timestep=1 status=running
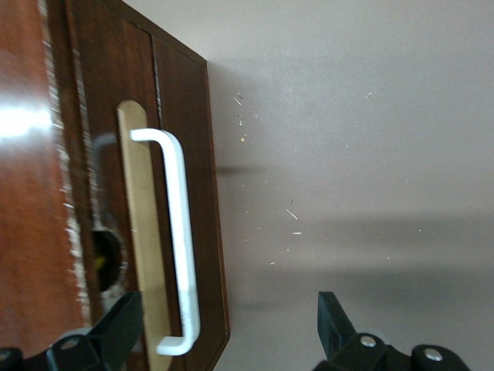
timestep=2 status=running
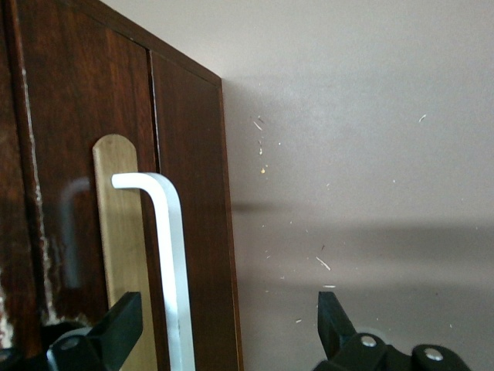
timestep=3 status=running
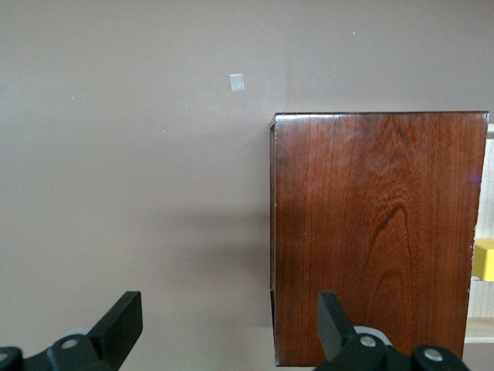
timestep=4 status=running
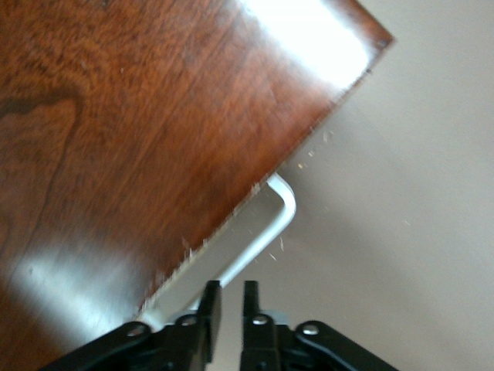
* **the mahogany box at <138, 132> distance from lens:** 14.9 cm.
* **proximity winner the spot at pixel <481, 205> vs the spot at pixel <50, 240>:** The spot at pixel <50, 240>.
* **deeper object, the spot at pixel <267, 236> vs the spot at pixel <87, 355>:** The spot at pixel <267, 236>.
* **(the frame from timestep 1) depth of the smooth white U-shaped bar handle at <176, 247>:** 19.9 cm.
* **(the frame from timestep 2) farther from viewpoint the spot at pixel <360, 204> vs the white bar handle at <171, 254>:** The spot at pixel <360, 204>.
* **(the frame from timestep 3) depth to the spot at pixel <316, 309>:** 39.5 cm.
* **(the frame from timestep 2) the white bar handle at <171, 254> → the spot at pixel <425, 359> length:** 10.6 cm.
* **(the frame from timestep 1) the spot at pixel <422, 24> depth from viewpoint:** 28.7 cm.
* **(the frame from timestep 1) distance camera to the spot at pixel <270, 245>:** 35.3 cm.
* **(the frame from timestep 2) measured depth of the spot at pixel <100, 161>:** 14.3 cm.
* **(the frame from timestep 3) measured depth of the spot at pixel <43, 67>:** 55.8 cm.
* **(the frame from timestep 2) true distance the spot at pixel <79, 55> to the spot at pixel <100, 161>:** 4.9 cm.
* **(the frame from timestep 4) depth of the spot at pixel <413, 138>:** 32.7 cm.
